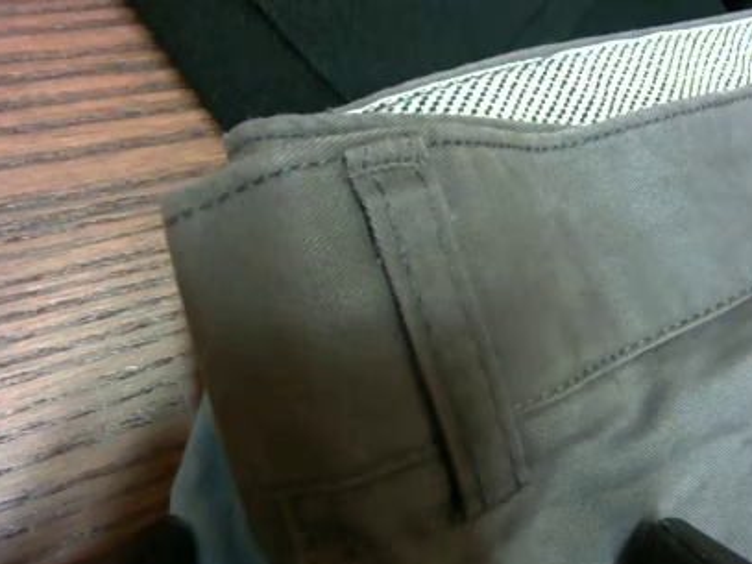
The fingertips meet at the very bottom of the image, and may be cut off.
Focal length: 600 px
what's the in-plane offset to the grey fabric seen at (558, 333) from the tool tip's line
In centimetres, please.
Approximately 2.1 cm to the right and 3.4 cm up.
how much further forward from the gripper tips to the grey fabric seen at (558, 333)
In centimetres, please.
Roughly 0.8 cm ahead of the tips.
